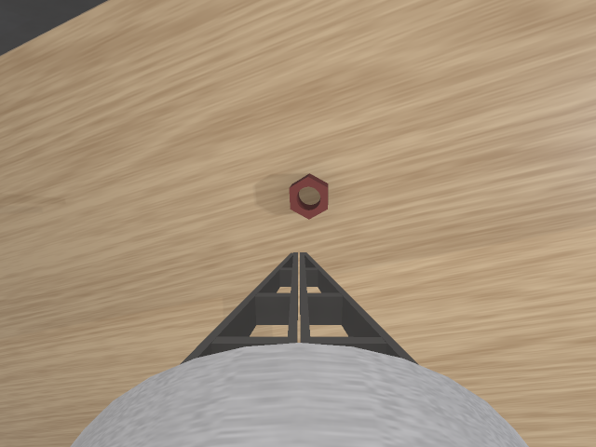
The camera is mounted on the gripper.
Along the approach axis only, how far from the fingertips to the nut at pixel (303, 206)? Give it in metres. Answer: 0.127 metres
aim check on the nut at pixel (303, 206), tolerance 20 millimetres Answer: yep
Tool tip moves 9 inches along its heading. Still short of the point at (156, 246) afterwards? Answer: nope
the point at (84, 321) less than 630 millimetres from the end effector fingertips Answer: yep
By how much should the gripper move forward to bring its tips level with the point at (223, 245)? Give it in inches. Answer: 6.2 inches
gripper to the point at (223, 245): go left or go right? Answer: left
